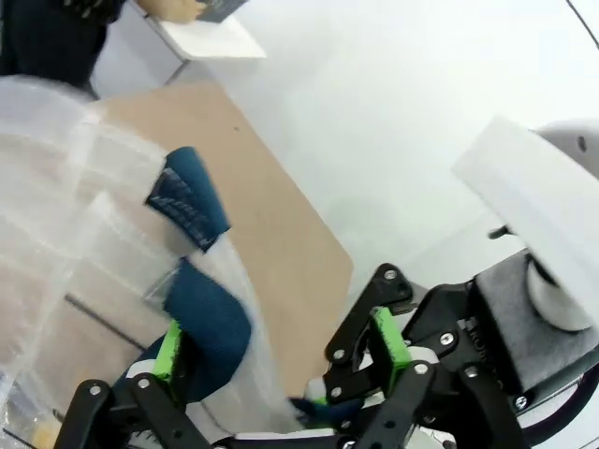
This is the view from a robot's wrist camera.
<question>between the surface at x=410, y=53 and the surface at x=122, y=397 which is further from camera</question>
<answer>surface at x=410, y=53</answer>
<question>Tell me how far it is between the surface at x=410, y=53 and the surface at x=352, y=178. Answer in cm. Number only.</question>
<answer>55.9</answer>
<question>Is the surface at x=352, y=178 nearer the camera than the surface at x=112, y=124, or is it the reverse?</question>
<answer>surface at x=112, y=124</answer>
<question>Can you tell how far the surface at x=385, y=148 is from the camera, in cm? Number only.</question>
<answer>127.3</answer>
